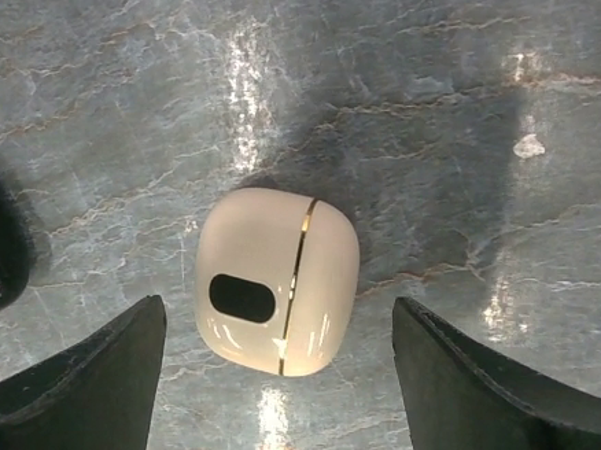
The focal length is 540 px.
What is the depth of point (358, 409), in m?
0.177
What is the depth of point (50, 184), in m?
0.172
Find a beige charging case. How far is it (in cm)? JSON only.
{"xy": [277, 257], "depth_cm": 13.7}
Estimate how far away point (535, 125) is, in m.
0.133
